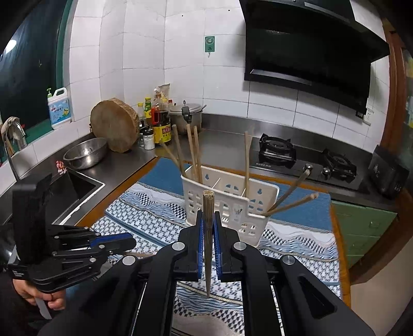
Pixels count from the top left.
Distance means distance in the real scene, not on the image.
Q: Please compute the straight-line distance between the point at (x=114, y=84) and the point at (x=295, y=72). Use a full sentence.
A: The direct distance between the point at (x=114, y=84) and the point at (x=295, y=72) works out to 109.8 cm.
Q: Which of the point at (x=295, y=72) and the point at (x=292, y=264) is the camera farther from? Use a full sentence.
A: Depth comparison of the point at (x=295, y=72) and the point at (x=292, y=264): the farther is the point at (x=295, y=72).
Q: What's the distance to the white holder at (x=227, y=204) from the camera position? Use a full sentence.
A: From the lens, the white holder at (x=227, y=204) is about 29.0 cm away.
